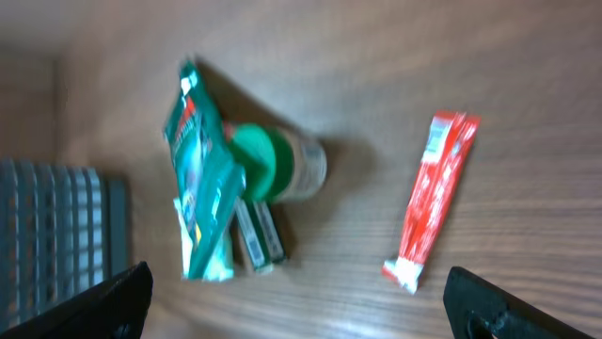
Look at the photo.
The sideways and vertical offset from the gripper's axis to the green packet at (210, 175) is 3.1 inches to the left and 1.8 inches down.
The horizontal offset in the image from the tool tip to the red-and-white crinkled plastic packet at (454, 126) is 4.8 inches to the right.
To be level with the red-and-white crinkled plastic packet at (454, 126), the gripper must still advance 6.2 inches.
